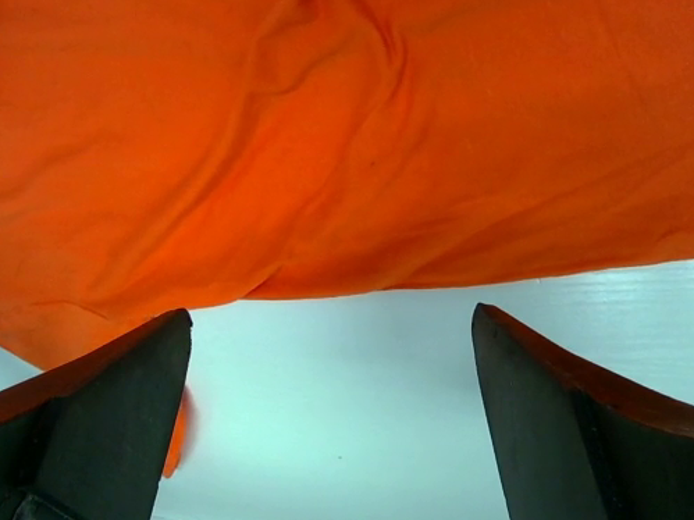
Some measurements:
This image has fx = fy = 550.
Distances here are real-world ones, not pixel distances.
range point (383, 301) to point (604, 128): 13.4 centimetres
point (74, 135) depth from viewpoint: 30.7 centimetres
point (652, 145)-to-point (383, 301) depth gap: 8.3 centimetres
point (188, 132) z distance from camera: 27.9 centimetres
point (306, 492) vs point (604, 128) farther: point (306, 492)
point (188, 132) → point (74, 135) length: 7.8 centimetres
